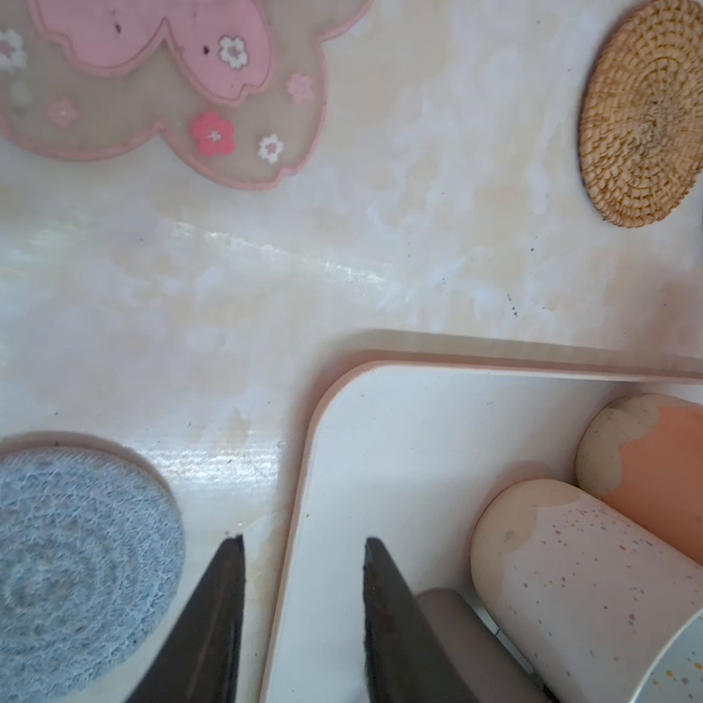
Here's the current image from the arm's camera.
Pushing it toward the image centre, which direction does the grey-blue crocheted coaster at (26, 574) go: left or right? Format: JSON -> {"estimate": "right"}
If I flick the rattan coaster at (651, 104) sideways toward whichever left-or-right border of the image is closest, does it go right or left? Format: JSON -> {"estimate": "right"}
